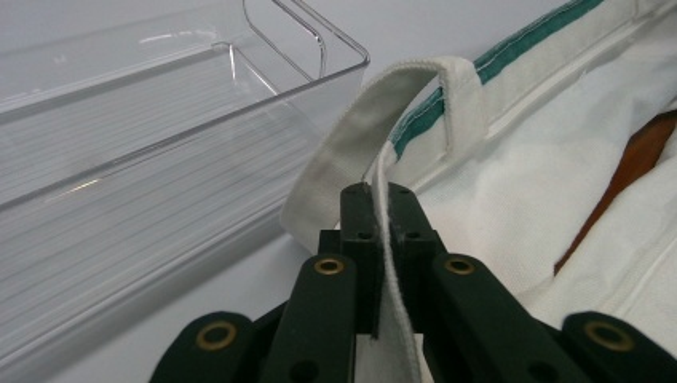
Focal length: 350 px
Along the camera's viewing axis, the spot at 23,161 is 20.1cm out.
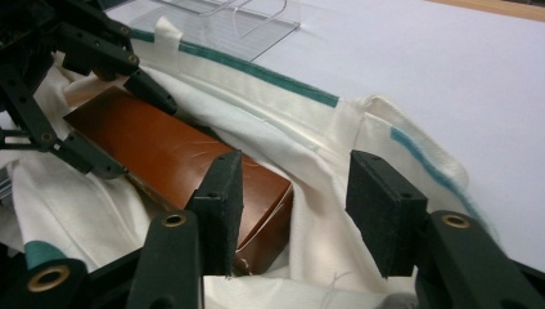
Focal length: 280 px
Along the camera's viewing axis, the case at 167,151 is 17.9cm out.
